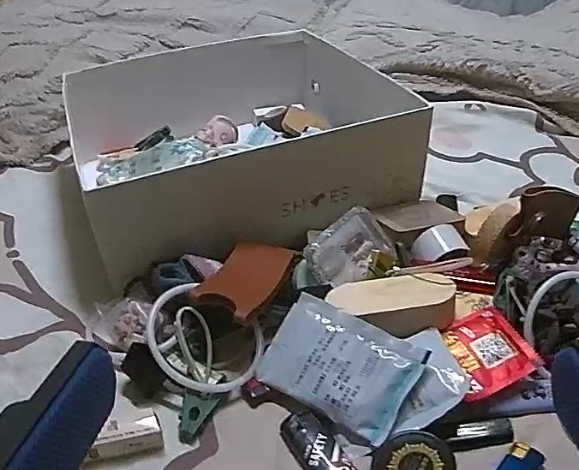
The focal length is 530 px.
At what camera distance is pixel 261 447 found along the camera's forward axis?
0.305 metres

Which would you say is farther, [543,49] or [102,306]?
[543,49]

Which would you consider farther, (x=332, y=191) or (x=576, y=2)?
(x=576, y=2)

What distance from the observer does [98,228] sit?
0.365m

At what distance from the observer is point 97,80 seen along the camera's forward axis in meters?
0.548

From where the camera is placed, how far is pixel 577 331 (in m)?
0.326

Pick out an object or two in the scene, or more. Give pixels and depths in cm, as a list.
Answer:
- white shoe box (249,157): 38.8 cm
- brown leather sleeve (249,277): 37.1 cm
- red packet (489,350): 32.5 cm
- round black tin (414,467): 26.9 cm
- wooden oval case (392,305): 34.2 cm

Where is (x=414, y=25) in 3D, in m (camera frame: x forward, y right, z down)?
(0.762, 0.193, -0.328)

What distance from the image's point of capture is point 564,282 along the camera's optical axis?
34.4cm

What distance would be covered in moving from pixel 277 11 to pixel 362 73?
37.2cm

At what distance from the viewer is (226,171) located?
0.385m

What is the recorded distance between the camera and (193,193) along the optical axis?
0.383 meters

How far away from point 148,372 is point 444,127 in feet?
1.537

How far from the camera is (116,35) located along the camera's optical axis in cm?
69.4

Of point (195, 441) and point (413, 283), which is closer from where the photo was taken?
point (195, 441)

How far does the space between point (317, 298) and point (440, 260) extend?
118 millimetres

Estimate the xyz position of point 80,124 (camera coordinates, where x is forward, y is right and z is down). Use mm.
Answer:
(568, -244, -124)

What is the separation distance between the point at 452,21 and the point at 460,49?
116mm
